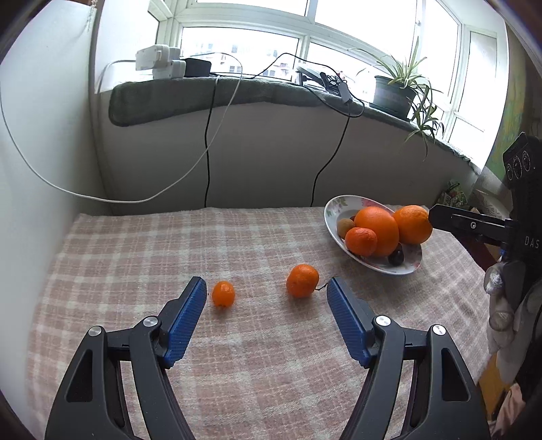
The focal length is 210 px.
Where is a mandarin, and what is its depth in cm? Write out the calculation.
Pixel: (361, 241)
Opposite edges: (359, 256), (362, 227)
Size in pixels = √((362 − 359)² + (256 − 227)²) = 29 px
True size ≈ 3.4 cm
Distance = focal length × true size ÷ size in pixels = 210 × 3.4 ÷ 29 = 24.6 cm
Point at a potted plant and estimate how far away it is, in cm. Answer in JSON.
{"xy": [396, 88], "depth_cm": 41.7}
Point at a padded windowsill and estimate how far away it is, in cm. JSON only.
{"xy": [203, 95], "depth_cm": 30.7}
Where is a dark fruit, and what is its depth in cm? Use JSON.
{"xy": [395, 258], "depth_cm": 25.3}
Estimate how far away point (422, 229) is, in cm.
23.8
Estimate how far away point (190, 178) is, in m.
0.401
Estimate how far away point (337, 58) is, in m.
0.902
